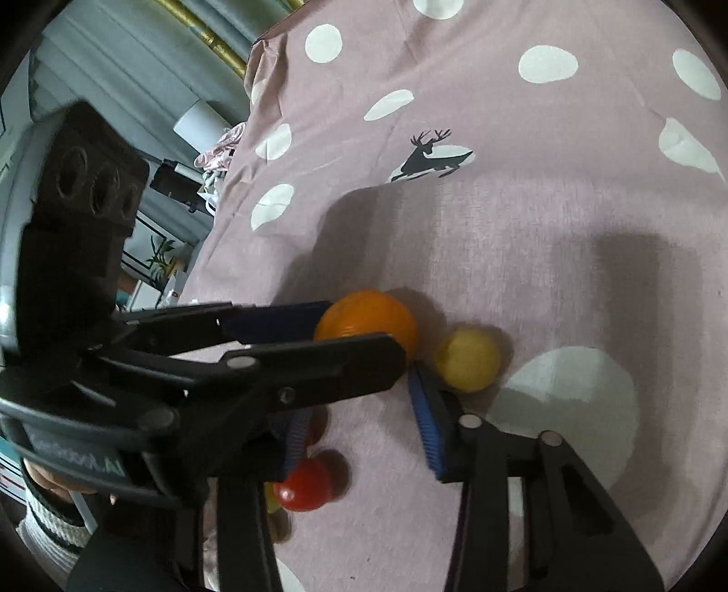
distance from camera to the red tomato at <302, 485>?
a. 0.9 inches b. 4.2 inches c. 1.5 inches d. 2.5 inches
b
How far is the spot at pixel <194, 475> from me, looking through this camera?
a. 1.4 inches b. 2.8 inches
a
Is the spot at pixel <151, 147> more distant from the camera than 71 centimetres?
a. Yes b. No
a
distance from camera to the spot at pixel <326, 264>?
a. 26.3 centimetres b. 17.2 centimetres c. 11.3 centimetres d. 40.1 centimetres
b
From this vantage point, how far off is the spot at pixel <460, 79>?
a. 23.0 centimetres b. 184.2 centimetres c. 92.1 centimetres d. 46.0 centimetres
a
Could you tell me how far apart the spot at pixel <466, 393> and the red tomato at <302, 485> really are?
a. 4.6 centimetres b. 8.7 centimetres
b
